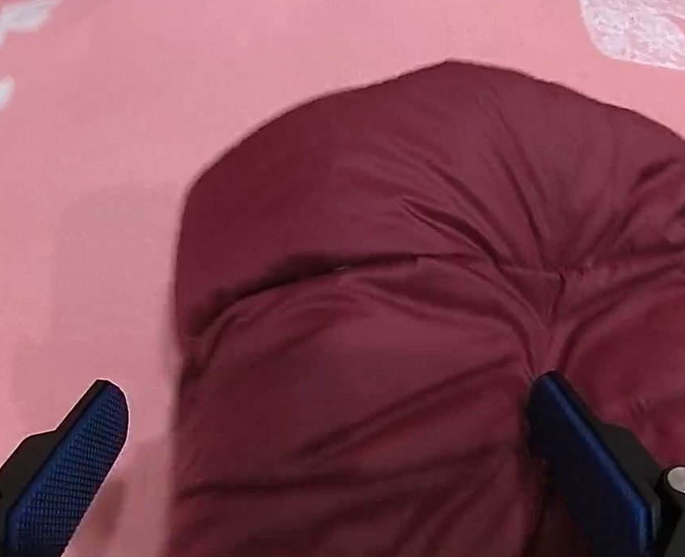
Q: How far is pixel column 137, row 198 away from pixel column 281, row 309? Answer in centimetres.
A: About 17.7 cm.
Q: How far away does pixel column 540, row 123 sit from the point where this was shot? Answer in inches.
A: About 5.2 in.
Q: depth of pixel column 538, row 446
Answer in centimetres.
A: About 10.4 cm.
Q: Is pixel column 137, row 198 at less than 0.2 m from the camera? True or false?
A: False.
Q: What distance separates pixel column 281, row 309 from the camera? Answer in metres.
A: About 0.114 m.
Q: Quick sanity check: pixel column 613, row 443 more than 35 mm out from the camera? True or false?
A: True.
